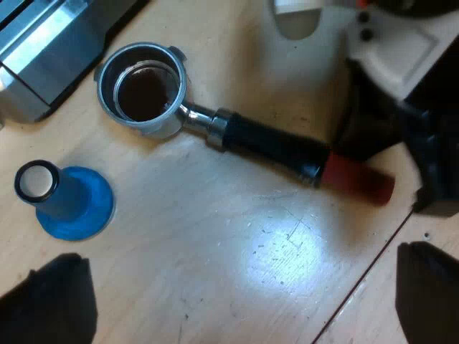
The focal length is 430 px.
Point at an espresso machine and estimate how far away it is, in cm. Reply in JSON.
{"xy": [50, 50], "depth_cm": 28.1}
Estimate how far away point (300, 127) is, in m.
0.322
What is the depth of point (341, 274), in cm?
29.6
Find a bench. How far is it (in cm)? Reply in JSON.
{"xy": [237, 244], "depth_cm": 30.0}
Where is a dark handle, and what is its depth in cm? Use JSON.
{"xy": [272, 143], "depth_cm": 29.3}
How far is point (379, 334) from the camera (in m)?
0.287
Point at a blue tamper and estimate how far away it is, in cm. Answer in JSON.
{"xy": [68, 201], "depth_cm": 25.6}
